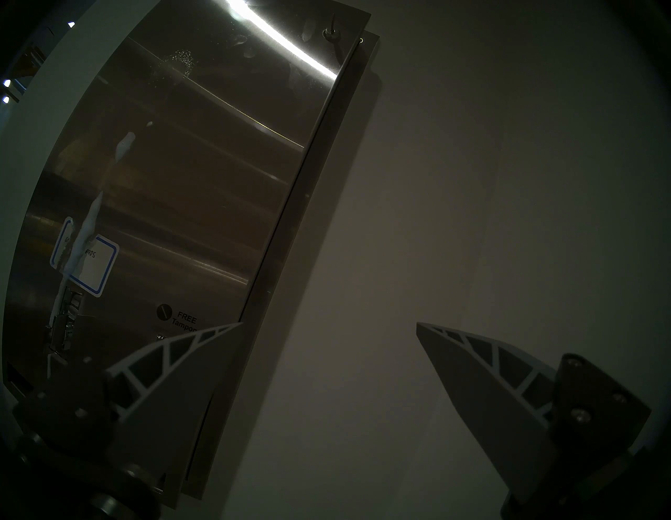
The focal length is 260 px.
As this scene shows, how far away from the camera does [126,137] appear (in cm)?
24.0

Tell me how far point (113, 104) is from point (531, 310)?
602 mm

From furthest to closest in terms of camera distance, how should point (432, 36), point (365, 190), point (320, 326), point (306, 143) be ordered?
1. point (432, 36)
2. point (365, 190)
3. point (320, 326)
4. point (306, 143)

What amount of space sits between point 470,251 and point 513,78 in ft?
1.127

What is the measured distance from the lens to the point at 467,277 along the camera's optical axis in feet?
1.082

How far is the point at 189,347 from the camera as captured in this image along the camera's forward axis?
3.19 inches

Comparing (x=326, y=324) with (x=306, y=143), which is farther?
(x=326, y=324)

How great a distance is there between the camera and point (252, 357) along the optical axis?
29.0cm

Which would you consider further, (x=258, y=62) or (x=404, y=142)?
(x=404, y=142)

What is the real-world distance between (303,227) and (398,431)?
0.284m

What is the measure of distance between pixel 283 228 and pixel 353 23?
0.287 m

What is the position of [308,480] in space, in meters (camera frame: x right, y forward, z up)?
(-0.028, 0.281, -0.279)

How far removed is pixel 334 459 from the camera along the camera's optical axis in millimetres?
288

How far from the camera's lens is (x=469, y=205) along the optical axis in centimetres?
34.2

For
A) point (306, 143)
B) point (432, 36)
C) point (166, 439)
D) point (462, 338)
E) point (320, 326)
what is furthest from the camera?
point (432, 36)

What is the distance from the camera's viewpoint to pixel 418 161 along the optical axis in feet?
1.118

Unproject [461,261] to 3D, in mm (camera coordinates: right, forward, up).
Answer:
(175, 332, -5)

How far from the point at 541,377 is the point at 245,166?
0.901ft

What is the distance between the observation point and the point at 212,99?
257 mm

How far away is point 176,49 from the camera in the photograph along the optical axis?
10.08 inches

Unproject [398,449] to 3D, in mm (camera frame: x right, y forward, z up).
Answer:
(86, 297, -246)

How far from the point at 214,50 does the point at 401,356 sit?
436 millimetres

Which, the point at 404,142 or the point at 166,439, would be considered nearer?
the point at 166,439
